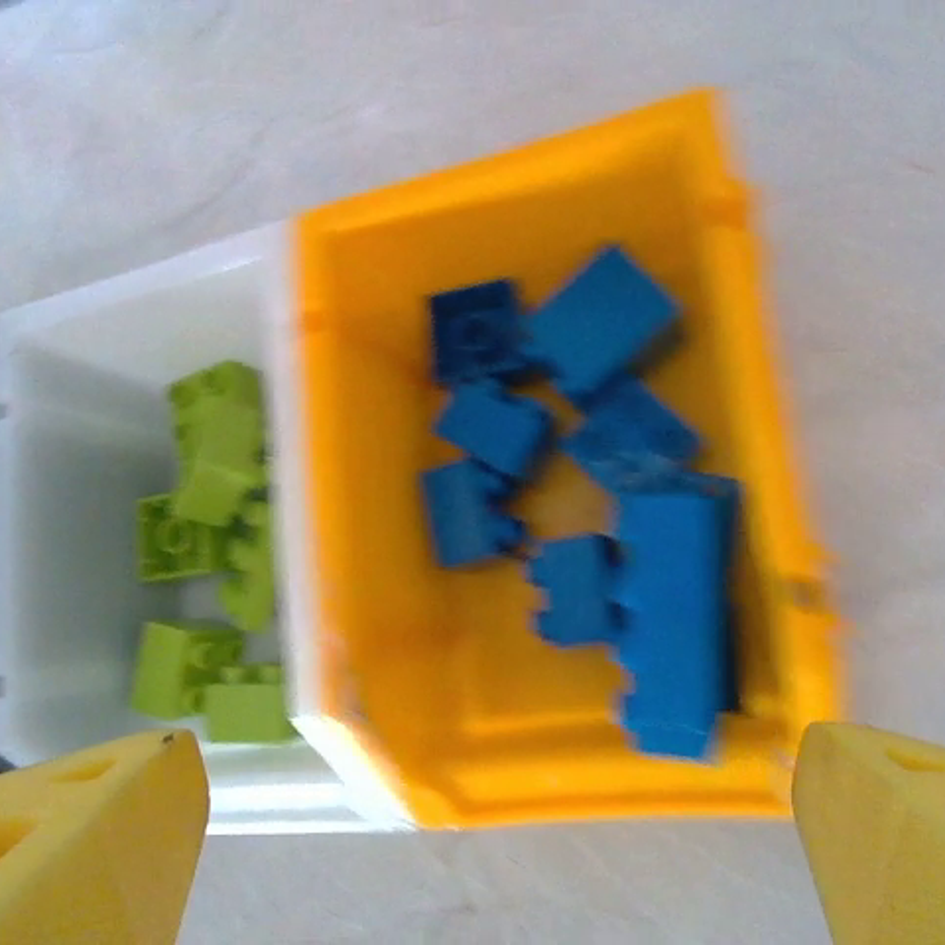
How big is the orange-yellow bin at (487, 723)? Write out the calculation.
Real span ~ 18.2 cm
Opposite edges: (545, 140), (589, 818)
Span in the image = sqrt((589 - 545)**2 + (818 - 140)**2) = 679 px
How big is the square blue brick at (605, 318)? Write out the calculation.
Real span ~ 4.0 cm
Opposite edges: (550, 371), (649, 278)
Span in the image = sqrt((649 - 550)**2 + (371 - 278)**2) = 136 px
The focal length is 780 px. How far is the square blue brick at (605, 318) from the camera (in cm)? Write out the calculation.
Distance from the camera = focal length * real span / span in the image = 780 * 4.0 / 136 = 22.9 cm
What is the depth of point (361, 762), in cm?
20.8
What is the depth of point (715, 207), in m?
0.182
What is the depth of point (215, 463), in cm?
26.6
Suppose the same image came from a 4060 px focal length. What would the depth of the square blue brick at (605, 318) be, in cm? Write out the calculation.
Distance from the camera = focal length * real span / span in the image = 4060 * 4.0 / 136 = 119.4 cm
